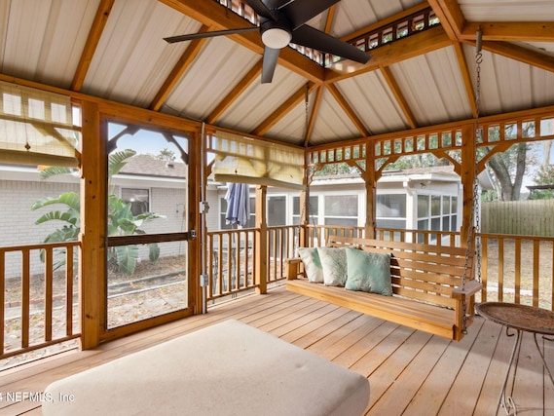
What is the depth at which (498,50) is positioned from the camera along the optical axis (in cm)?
270

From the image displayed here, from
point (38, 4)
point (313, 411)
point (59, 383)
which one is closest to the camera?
point (313, 411)

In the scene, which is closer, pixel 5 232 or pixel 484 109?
pixel 484 109

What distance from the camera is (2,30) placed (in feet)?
7.23

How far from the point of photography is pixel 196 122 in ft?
12.2

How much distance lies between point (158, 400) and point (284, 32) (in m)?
2.18

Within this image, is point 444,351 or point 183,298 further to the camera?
point 183,298

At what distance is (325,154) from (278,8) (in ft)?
12.0

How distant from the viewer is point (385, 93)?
12.8 ft

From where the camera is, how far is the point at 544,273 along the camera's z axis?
21.3 ft

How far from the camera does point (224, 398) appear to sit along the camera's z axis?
1.30 meters

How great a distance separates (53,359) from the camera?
2693 millimetres

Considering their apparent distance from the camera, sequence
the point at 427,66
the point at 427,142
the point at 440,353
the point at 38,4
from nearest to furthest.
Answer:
the point at 38,4, the point at 440,353, the point at 427,66, the point at 427,142

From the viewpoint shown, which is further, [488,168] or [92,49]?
[488,168]

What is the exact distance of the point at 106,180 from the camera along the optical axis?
3053 mm

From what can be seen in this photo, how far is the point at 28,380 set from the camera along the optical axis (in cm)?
235

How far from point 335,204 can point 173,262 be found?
15.4ft

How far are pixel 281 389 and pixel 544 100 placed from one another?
4069 millimetres

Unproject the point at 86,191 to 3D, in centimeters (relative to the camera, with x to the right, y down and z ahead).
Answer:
(-187, -16, 285)

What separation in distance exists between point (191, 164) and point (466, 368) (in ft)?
11.7

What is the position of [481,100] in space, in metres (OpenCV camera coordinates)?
(2.50, -1.31, 3.53)

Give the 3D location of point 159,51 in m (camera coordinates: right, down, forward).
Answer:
(-1.14, -1.51, 2.81)

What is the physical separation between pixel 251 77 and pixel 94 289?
287cm
